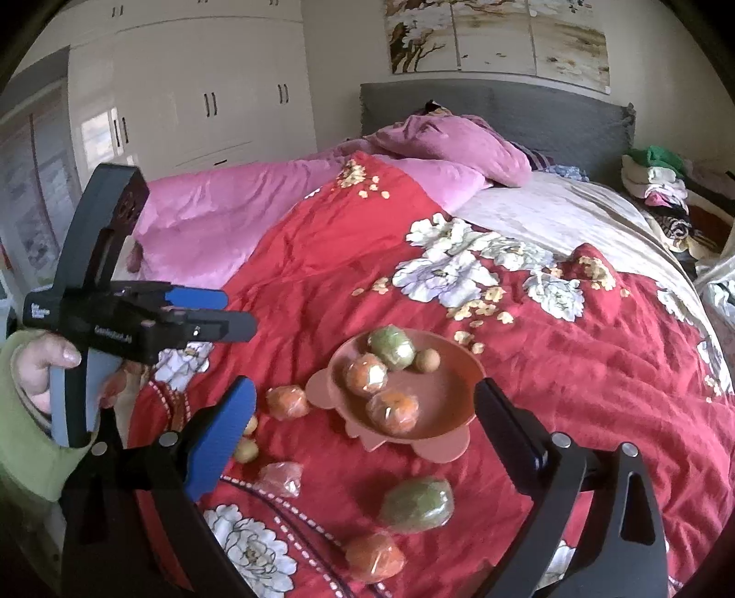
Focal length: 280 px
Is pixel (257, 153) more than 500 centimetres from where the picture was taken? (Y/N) N
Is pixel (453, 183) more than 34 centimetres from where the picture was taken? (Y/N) Y
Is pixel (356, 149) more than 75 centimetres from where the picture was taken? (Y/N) Y
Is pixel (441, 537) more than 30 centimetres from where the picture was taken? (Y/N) N
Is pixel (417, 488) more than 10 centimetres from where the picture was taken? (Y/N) Y
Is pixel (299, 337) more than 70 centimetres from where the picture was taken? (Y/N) N
